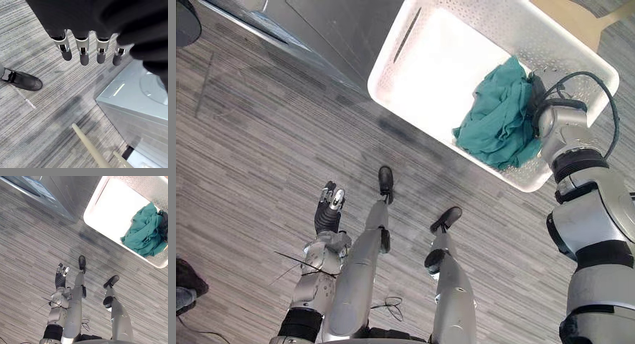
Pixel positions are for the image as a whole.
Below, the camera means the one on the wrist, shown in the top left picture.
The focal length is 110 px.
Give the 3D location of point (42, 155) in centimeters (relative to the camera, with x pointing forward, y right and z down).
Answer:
(52.7, -20.0, 34.5)

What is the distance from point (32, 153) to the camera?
0.513 m

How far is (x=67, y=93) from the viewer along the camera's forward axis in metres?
0.575

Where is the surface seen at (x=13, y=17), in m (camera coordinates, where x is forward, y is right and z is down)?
(0.513, -0.310, -0.297)

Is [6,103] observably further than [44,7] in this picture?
Yes

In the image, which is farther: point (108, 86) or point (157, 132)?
point (108, 86)

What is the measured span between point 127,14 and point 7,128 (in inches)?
23.61

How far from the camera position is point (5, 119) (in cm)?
48.4

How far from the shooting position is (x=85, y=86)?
0.611m

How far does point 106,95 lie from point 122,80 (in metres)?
0.127

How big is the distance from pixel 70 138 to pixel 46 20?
60.8 centimetres

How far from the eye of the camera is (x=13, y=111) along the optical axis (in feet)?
1.621

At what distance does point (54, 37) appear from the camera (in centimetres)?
11.4

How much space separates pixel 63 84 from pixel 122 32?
52.3cm

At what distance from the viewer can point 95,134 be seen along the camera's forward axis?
633 mm

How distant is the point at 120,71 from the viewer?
0.707 meters

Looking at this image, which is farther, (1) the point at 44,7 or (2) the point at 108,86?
(2) the point at 108,86

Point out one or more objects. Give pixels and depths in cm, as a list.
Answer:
- grey machine (138, 101): 36.6 cm
